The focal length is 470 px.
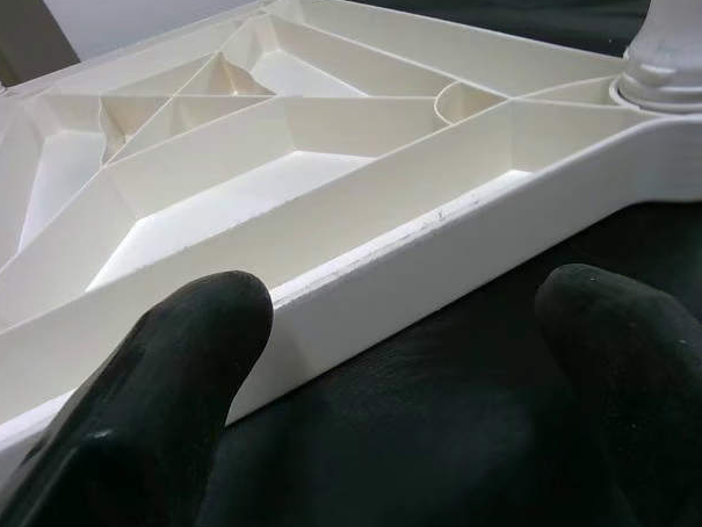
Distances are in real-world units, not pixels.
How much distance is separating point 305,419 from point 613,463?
84 mm

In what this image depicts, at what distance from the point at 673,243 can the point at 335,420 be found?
127 mm

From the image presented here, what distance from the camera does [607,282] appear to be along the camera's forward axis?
0.262 ft

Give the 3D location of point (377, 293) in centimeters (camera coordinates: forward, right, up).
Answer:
(14.1, 0.8, -0.9)

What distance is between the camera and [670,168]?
0.161 m

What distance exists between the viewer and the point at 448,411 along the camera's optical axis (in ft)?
0.424

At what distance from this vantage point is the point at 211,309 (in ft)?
0.262

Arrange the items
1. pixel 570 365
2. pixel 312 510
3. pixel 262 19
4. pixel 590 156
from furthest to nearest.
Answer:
pixel 262 19 → pixel 590 156 → pixel 312 510 → pixel 570 365

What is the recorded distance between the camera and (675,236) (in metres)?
0.158

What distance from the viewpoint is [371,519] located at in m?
0.114

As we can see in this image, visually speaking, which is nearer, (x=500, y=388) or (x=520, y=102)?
(x=500, y=388)

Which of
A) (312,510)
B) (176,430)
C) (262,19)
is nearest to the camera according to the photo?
(176,430)

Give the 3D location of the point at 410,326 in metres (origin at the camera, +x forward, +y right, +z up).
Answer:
(0.155, 0.020, -0.021)

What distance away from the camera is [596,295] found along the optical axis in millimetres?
79

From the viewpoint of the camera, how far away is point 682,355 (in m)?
0.062

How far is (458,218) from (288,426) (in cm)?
7.9

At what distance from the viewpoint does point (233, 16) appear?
479 mm

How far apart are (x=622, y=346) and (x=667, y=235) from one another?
11.3cm

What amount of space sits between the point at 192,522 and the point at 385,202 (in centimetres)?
12.8

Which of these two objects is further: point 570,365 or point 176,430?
point 570,365

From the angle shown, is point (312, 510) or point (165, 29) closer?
point (312, 510)

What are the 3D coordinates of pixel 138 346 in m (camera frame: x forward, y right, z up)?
(0.067, -0.030, -0.012)

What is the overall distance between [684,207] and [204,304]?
17.3 centimetres
